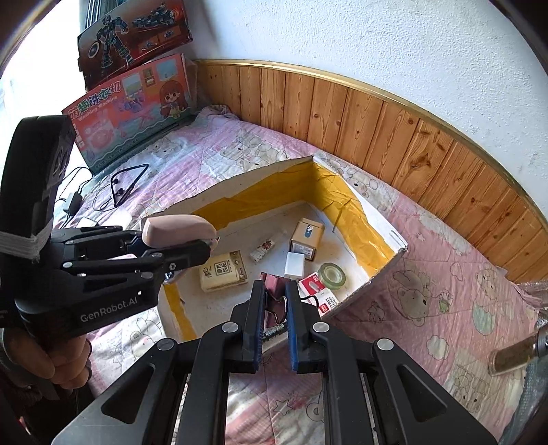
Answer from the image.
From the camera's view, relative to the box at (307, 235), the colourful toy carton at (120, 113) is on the left.
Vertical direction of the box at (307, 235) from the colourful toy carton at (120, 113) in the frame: down
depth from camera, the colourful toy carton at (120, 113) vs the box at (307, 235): farther
